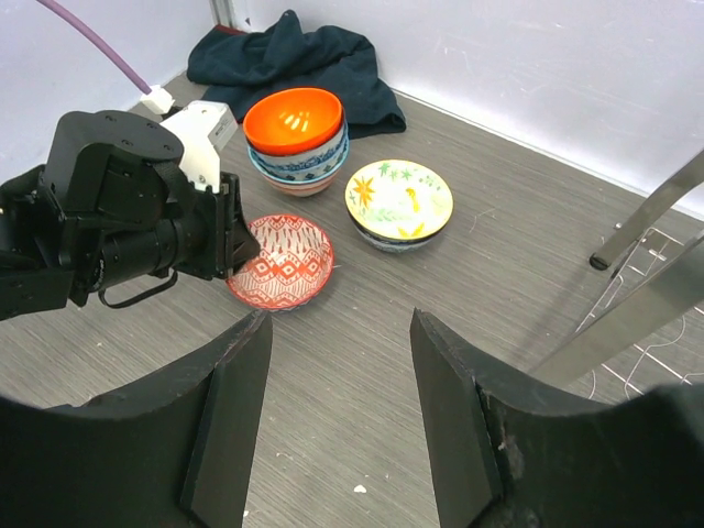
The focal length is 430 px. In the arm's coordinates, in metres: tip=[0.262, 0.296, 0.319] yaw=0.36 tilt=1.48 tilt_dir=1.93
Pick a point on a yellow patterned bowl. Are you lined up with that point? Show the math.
Yellow patterned bowl: pixel (397, 198)
Where the gripper would land, going straight down: (344, 473)
Gap right in the image: about 0.066 m
Gap up in the image: about 0.308 m
Image right, in the arm's axes = (cos(yaw), sin(yaw)) = (cos(0.36), sin(0.36)) = (0.936, 0.352)
Image up, in the arm's axes = (-sin(yaw), cos(yaw)) = (-0.352, 0.936)
Move = gap right * image right + gap up * image up = 0.066 * (0.936, 0.352) + 0.308 * (-0.352, 0.936) = (-0.047, 0.312) m
New position = tip + move = (0.262, 0.296) + (-0.047, 0.312) = (0.215, 0.608) m
Distance to move = sqrt((-0.047)^2 + 0.312^2) = 0.316 m
Lined up (within 0.02 m)? 0.316 >= 0.02, so no
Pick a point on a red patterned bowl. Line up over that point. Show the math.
Red patterned bowl: pixel (292, 268)
Where the gripper would land, going straight down: (344, 473)
Gap right in the image: about -0.059 m
Gap up in the image: about 0.206 m
Image right, in the arm's axes = (cos(yaw), sin(yaw)) = (cos(0.36), sin(0.36)) = (0.936, 0.352)
Image up, in the arm's axes = (-sin(yaw), cos(yaw)) = (-0.352, 0.936)
Move = gap right * image right + gap up * image up = -0.059 * (0.936, 0.352) + 0.206 * (-0.352, 0.936) = (-0.128, 0.172) m
New position = tip + move = (0.262, 0.296) + (-0.128, 0.172) = (0.134, 0.468) m
Distance to move = sqrt((-0.128)^2 + 0.172^2) = 0.214 m
Lined up to begin with (within 0.02 m)? 0.214 >= 0.02, so no
